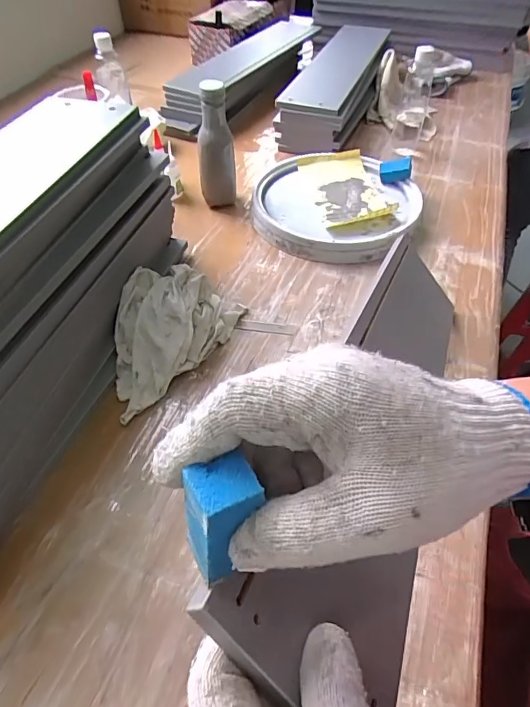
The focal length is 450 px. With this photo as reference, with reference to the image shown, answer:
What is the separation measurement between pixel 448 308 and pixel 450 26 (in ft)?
3.407

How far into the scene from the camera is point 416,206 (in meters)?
0.789

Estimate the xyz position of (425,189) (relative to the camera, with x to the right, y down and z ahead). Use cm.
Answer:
(31.0, -31.8, 87.5)

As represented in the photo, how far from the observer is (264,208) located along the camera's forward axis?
2.628ft

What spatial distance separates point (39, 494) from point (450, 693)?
0.427m

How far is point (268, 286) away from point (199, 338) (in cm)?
16.7

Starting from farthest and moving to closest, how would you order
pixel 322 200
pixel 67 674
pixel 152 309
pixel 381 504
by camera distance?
pixel 322 200
pixel 152 309
pixel 67 674
pixel 381 504

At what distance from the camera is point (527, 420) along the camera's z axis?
182 millimetres

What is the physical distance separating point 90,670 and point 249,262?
0.565 meters

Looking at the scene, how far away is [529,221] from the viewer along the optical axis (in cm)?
138.6

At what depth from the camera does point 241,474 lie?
171 millimetres

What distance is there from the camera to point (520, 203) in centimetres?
132.2

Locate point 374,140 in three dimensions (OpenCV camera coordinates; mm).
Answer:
(251, -486, 1029)

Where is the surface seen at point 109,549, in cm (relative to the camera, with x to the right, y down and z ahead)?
(-15.2, 19.2, 44.3)

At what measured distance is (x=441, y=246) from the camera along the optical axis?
75.8cm

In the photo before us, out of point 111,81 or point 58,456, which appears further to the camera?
point 111,81

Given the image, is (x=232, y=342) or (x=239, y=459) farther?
(x=232, y=342)

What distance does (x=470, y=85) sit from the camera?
4.095ft

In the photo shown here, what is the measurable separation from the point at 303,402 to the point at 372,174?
2.712 ft

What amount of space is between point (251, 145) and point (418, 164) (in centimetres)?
37.4

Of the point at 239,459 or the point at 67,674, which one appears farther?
the point at 67,674

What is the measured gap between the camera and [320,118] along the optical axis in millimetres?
910

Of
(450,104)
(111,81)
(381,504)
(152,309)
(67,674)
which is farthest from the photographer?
(450,104)
